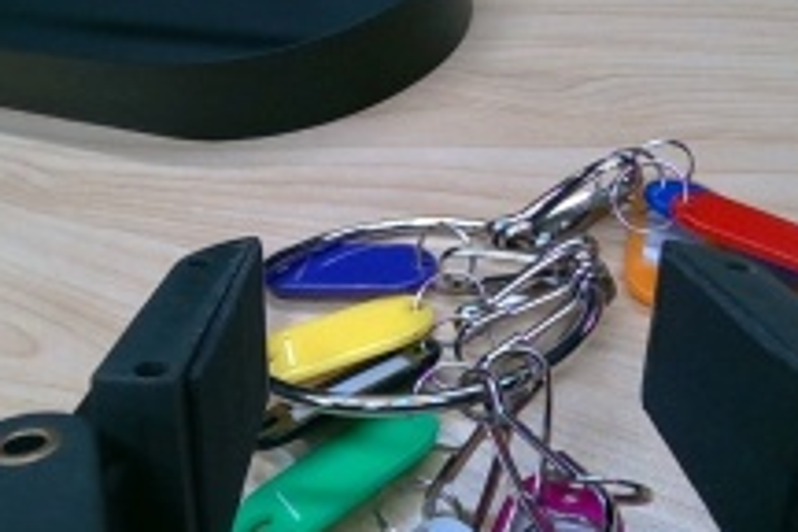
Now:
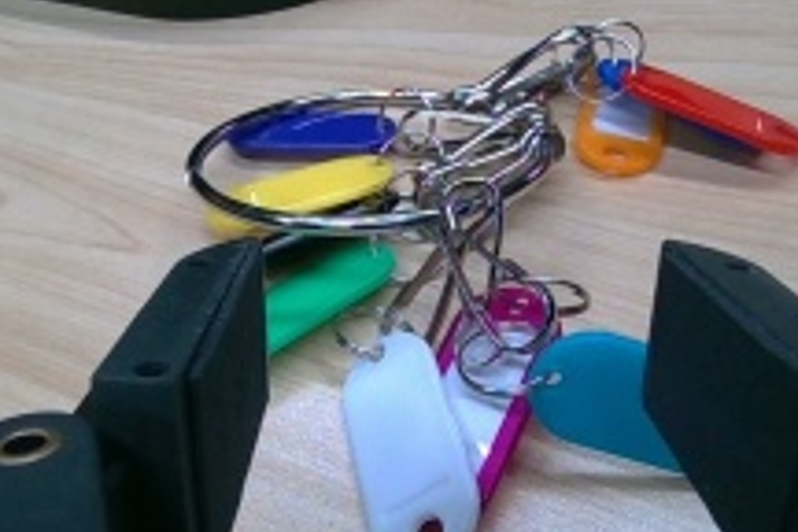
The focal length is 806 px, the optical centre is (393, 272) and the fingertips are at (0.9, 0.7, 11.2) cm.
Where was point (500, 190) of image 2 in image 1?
[547, 358]
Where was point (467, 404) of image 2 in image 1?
out of view
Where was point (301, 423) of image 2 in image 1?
out of view
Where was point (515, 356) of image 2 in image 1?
out of view
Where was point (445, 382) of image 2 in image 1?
out of view
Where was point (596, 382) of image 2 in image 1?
out of view
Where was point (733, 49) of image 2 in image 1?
[789, 159]
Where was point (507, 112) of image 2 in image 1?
[552, 248]
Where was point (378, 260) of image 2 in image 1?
[421, 425]
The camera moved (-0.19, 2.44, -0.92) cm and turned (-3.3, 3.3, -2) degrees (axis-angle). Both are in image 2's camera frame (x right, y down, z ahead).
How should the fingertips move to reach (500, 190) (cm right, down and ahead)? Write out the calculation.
Same point in image 1: (547, 358)
Lens distortion: small
Without the rotation = (547, 358) rotated by (3.3, -3.3, 2) degrees = (497, 315)
Disparity in y = 315 - 190 = 125 px
Pixels from centre = 315 - 272 = 43 px
Depth = (focal length * move down - pixels from centre * move ahead) / disparity = (806 * 2.44 - 43 * (-0.92)) / 125 = (1966.64 - (-39.56)) / 125 = 2006.2 / 125 = 16.0 cm
Right of the camera = (x - centre x) * depth / focal length = (500 - 393) * 16.0 / 806 = 2.1 cm
Down from the camera = (y - centre y) * depth / focal length = (190 - 272) * 16.0 / 806 = -1.6 cm
From the fingertips = (right, down, depth) - fingertips = (2.1, -1.6, 16.0) - (0.9, 0.7, 11.2) = (1.2, -2.3, 4.8) cm
Between the fingers? no
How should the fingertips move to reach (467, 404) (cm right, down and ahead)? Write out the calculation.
Same point in image 1: out of view, so can't triangulate
Depth by eye: about 14.4 cm
Right of the camera = (x - centre x) * depth / focal length = (467 - 393) * 14.4 / 806 = 1.3 cm
Down from the camera = (y - centre y) * depth / focal length = (404 - 272) * 14.4 / 806 = 2.4 cm
From the fingertips = (right, down, depth) - fingertips = (1.3, 2.4, 14.4) - (0.9, 0.7, 11.2) = (0.4, 1.7, 3.2) cm
Between the fingers? no
